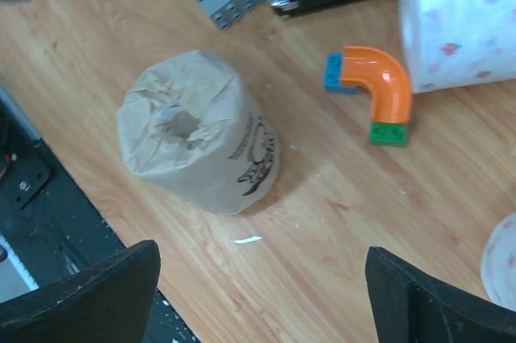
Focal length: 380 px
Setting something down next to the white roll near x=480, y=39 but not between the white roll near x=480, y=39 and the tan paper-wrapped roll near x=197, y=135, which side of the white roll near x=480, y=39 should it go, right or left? right
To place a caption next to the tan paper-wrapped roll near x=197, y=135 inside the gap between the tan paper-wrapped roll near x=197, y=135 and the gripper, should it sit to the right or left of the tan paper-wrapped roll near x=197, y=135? right
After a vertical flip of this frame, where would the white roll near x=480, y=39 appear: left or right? right
